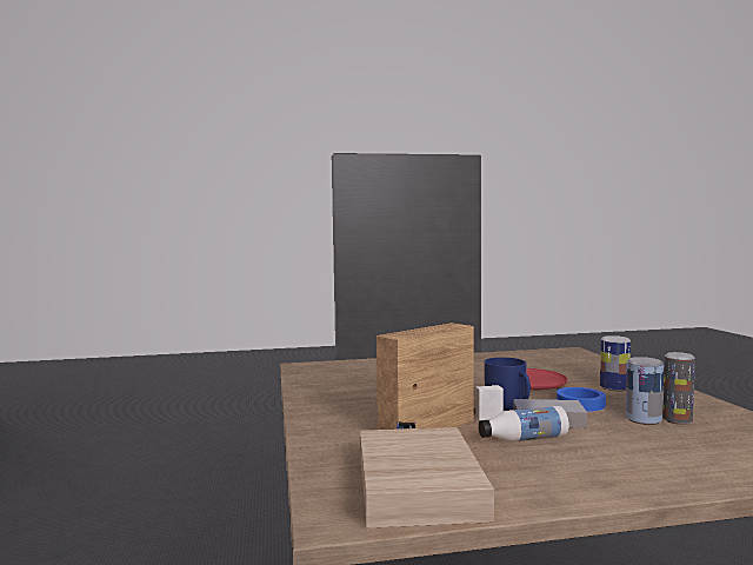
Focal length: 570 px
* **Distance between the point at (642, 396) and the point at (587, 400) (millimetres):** 121
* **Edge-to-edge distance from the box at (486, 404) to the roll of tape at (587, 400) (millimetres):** 157
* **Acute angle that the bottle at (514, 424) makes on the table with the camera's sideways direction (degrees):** 14
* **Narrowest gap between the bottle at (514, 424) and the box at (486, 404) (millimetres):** 86
